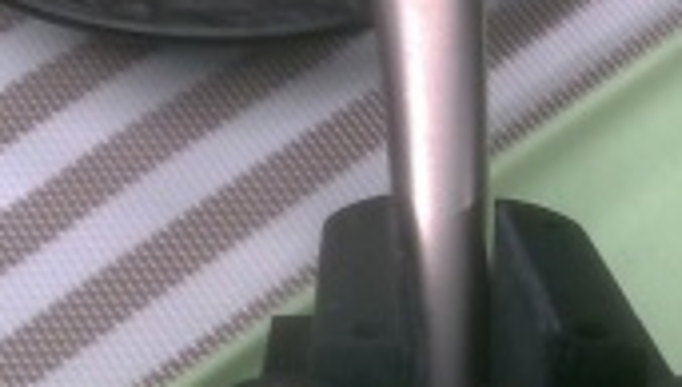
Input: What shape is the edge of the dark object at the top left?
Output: Curved, like part of a circle.
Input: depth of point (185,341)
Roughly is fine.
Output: 6 inches
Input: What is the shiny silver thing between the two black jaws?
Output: It looks like a smooth metal rod or handle, perhaps part of a utensil.
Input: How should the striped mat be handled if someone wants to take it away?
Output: Lift the dark object off it first, then pick the mat up by its edges.
